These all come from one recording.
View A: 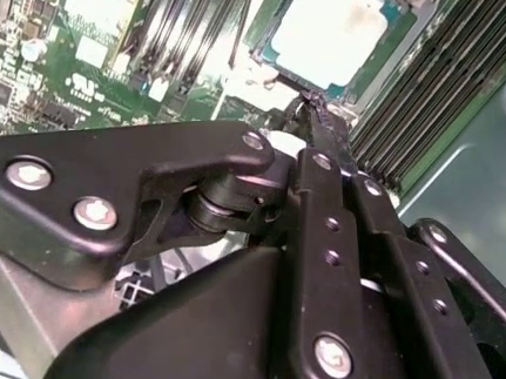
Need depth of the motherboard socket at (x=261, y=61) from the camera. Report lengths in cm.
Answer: 22.4 cm
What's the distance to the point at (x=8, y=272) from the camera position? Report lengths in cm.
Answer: 7.3 cm
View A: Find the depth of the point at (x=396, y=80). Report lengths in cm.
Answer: 22.9 cm
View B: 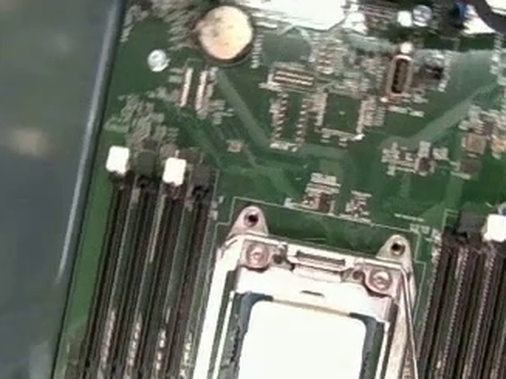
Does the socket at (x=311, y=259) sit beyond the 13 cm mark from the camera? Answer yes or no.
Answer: yes
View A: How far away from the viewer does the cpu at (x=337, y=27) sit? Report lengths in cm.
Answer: 20.8 cm
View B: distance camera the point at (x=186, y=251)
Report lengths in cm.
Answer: 23.2 cm
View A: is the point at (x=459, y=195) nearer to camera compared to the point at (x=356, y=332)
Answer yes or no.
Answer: no
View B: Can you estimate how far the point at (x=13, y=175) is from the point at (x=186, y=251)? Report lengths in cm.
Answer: 7.7 cm
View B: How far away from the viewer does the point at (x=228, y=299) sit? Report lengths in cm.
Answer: 23.2 cm
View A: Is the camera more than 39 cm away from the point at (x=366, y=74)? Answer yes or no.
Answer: no
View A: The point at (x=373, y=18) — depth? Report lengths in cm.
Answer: 20.5 cm
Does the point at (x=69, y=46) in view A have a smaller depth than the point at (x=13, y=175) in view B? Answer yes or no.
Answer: no
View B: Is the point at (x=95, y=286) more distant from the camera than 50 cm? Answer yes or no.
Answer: no
